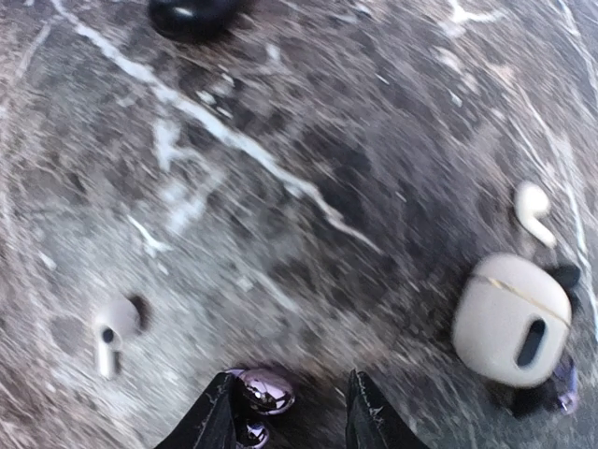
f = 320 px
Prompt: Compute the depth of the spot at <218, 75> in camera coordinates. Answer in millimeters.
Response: 114mm

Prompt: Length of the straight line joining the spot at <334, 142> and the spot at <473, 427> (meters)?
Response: 0.13m

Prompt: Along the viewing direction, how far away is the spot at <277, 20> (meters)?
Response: 0.12m

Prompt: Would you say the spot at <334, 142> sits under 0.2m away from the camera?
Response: yep

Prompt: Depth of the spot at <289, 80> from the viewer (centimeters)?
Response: 12cm

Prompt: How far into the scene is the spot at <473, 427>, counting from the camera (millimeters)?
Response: 102mm

